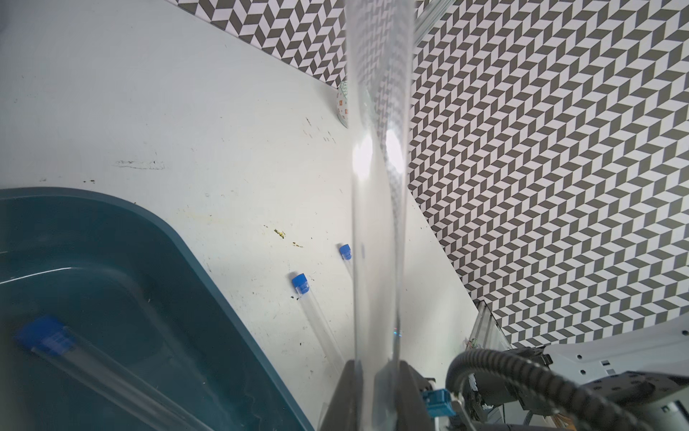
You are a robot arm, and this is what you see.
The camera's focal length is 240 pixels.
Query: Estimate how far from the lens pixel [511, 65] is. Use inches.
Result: About 23.9 in.
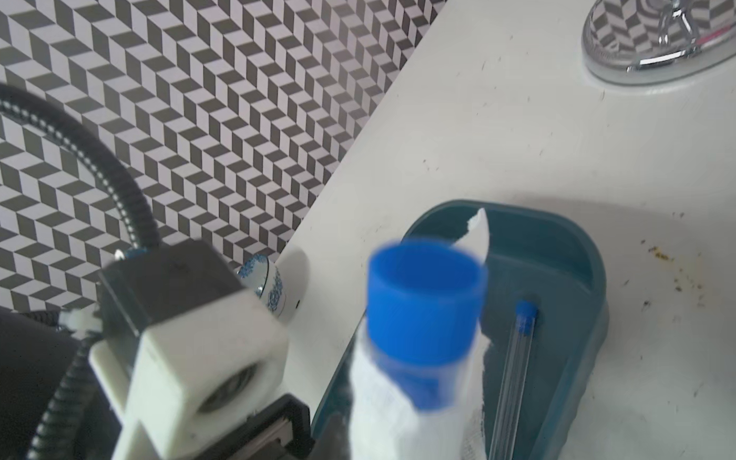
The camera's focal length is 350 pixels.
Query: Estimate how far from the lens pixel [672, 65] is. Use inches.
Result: About 11.2 in.
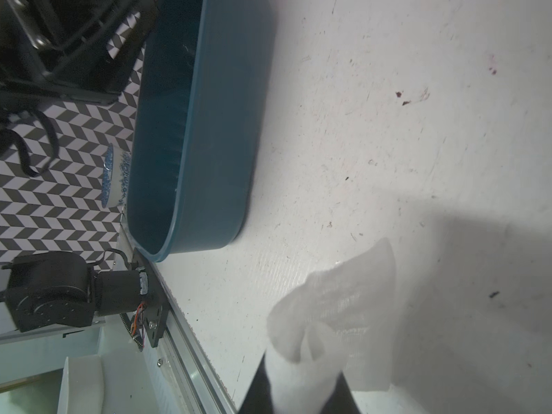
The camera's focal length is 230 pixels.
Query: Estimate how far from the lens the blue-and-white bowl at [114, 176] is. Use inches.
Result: About 16.2 in.
